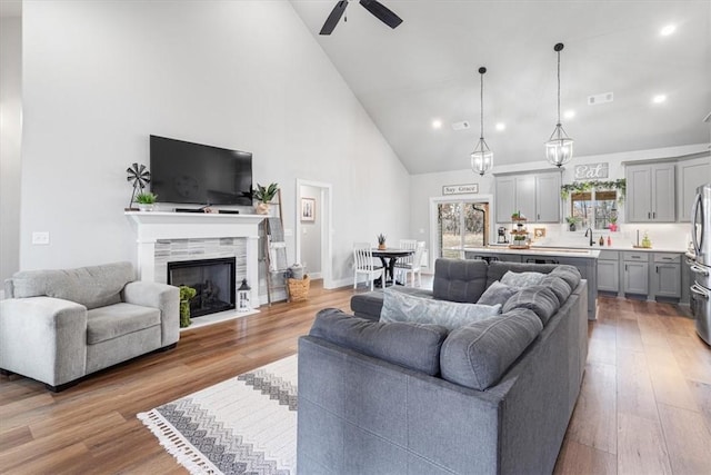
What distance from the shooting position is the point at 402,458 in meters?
1.22

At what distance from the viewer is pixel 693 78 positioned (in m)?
5.03

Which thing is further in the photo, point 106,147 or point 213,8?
point 213,8

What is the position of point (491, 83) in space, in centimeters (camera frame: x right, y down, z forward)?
(240, -270, 606)

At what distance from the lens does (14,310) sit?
2834mm

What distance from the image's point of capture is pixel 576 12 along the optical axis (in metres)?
4.59

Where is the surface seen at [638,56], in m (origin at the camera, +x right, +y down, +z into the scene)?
(4.05, -2.59, 4.92)

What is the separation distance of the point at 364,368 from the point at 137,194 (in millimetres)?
4002

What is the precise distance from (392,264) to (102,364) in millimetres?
4850

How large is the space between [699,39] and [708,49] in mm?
230

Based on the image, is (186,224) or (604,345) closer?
(604,345)

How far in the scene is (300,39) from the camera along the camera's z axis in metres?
6.17

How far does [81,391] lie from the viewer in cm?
271

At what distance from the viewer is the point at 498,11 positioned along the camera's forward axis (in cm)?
489

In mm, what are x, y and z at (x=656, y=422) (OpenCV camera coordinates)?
(2001, 1228, 2291)

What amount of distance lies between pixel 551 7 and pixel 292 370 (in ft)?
18.2

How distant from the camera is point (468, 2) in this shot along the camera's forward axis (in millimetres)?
4914

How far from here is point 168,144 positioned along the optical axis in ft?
14.2

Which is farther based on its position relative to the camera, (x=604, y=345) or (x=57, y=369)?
(x=604, y=345)

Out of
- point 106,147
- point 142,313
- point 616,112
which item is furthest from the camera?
point 616,112

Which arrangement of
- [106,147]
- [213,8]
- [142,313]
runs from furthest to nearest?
[213,8], [106,147], [142,313]

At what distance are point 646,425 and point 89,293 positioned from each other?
15.3 ft

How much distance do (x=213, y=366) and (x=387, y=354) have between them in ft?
7.89
